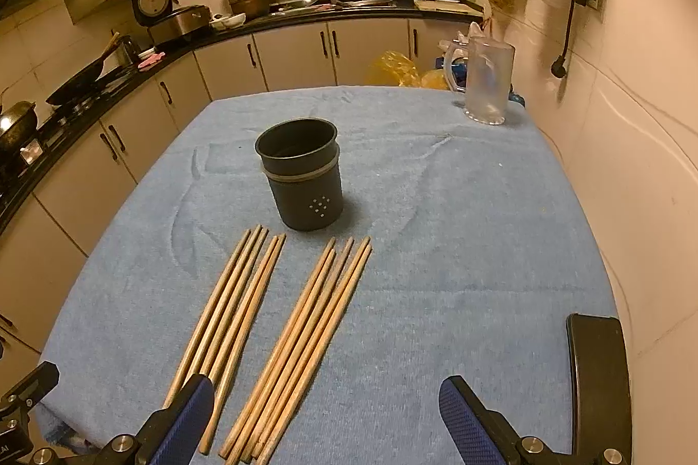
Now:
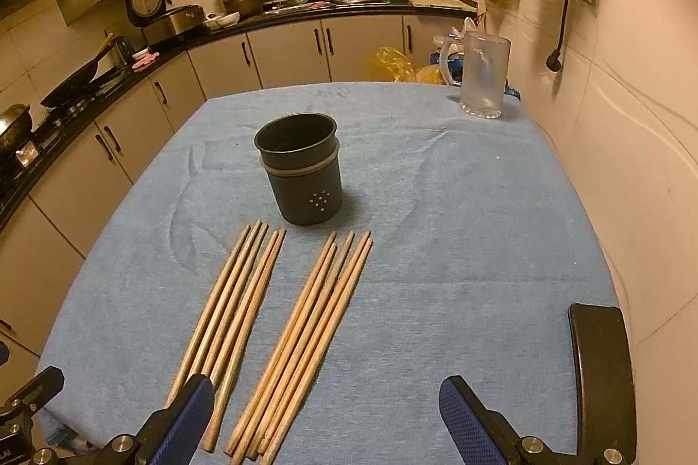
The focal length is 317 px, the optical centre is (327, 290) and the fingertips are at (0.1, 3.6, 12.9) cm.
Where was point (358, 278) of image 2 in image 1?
[356, 285]
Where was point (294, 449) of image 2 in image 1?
[289, 455]
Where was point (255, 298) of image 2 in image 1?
[254, 302]
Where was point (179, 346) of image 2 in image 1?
[179, 349]
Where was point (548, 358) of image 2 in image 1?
[547, 369]
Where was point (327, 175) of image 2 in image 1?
[328, 181]
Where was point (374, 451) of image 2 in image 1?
[370, 458]
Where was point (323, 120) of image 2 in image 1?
[324, 126]
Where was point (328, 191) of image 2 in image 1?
[328, 197]
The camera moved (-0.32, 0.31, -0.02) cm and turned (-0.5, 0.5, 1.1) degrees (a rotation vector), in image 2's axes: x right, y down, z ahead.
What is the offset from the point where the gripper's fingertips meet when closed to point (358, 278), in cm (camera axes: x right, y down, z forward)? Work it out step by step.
Same point in image 1: (356, 285)
Lens distortion: small
Corrected for the turn = (356, 285) rotated by (0.5, -0.5, -1.1) degrees = (353, 282)
Disparity in x = 353 - 358 = -5 px, too small to triangulate
Depth by eye ≈ 29.3 cm
Right of the camera = (x - centre x) · depth / focal length = (358 - 327) · 29.3 / 317 = 2.9 cm
Down from the camera = (y - centre y) · depth / focal length = (278 - 290) · 29.3 / 317 = -1.1 cm
Offset = (right, down, depth) - fingertips = (2.9, -1.1, 29.3) - (0.1, 3.6, 12.9) = (2.8, -4.7, 16.4) cm
Between the fingers? no
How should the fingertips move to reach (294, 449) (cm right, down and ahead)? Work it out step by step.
Same point in image 1: (289, 455)
Lens distortion: too large to triangulate
Depth by eye ≈ 21.7 cm
Right of the camera ≈ -2.4 cm
Down from the camera ≈ 12.1 cm
Offset = (right, down, depth) - fingertips = (-2.4, 12.1, 21.7) - (0.1, 3.6, 12.9) = (-2.5, 8.5, 8.8) cm
Between the fingers? no
